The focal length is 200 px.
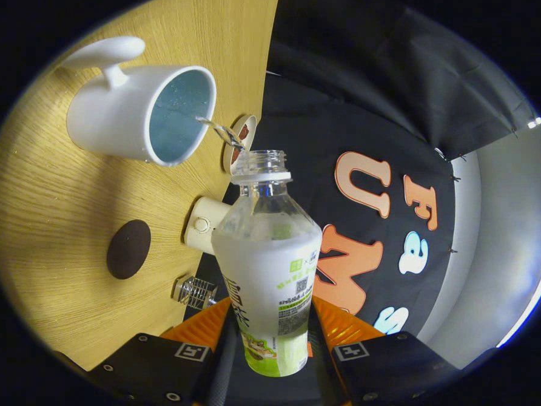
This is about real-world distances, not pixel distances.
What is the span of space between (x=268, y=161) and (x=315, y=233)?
0.146 feet

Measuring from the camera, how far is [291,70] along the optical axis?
0.73 meters

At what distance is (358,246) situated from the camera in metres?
0.67

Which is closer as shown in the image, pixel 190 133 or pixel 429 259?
pixel 190 133

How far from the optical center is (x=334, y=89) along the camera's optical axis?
78.5 centimetres

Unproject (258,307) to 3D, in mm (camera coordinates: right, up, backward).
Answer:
(-6, -61, -89)

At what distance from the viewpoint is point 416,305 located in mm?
675

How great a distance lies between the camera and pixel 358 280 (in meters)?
0.64

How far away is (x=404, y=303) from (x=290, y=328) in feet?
3.14

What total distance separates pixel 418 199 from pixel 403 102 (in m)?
0.58

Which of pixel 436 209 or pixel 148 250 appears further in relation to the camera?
pixel 436 209

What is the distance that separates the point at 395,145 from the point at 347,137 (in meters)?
0.31

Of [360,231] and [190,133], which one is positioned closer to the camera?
[190,133]

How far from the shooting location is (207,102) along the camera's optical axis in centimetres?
9.2

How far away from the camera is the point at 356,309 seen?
2.019 ft

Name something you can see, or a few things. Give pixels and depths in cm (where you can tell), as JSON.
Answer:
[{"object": "clear plastic bottle", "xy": [268, 261]}, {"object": "wooden table", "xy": [56, 201]}, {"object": "white cup", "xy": [141, 113], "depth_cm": 5.0}, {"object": "small round wooden disc", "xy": [129, 250], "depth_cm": 19.3}]

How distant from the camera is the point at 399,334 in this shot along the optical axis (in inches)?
2.33

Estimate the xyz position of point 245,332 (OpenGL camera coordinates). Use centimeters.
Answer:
(-1.7, -9.6, -10.2)
